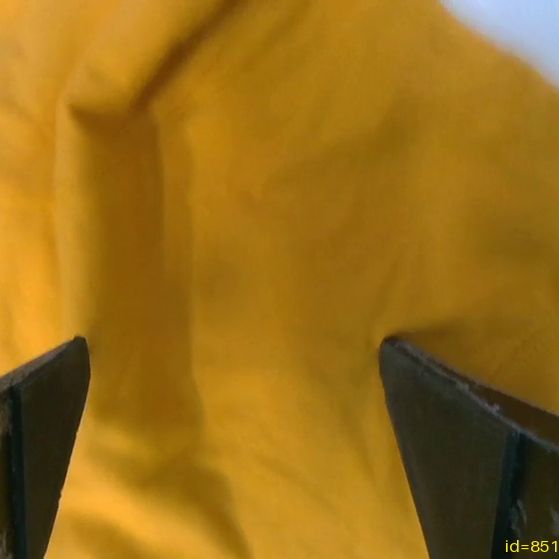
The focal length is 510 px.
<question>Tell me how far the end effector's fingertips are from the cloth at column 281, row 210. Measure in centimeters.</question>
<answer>4.6 cm</answer>
